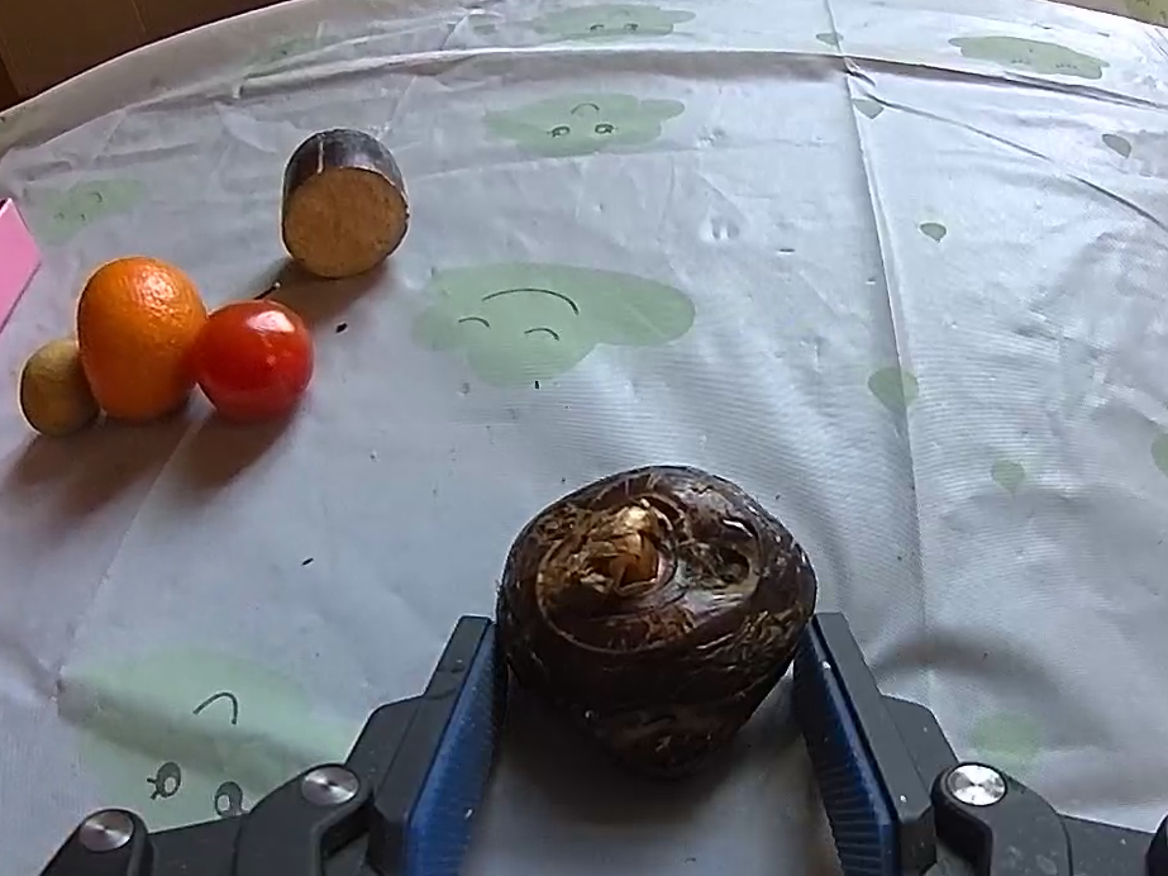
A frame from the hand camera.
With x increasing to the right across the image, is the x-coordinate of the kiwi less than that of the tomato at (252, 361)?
yes
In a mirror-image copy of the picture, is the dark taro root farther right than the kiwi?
no
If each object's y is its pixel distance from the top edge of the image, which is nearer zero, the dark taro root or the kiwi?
the kiwi
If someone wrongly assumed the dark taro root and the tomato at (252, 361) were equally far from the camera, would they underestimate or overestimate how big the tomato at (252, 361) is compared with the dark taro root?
underestimate
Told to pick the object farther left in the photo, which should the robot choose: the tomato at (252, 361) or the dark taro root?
the tomato
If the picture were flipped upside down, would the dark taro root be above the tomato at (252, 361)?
yes
